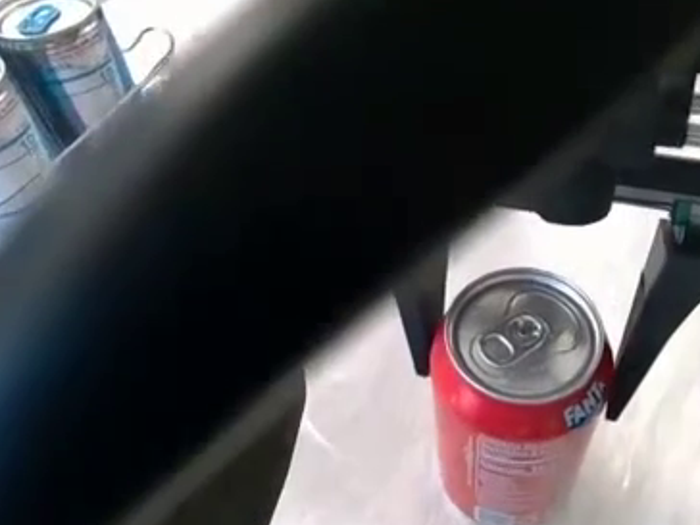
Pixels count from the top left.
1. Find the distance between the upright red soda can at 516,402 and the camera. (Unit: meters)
0.198 meters
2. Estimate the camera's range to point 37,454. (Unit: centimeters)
4.5 centimeters
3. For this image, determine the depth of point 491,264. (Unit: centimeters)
38.8 centimeters
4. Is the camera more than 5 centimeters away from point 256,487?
Yes
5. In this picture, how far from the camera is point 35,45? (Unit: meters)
0.336 meters
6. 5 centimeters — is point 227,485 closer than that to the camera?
No
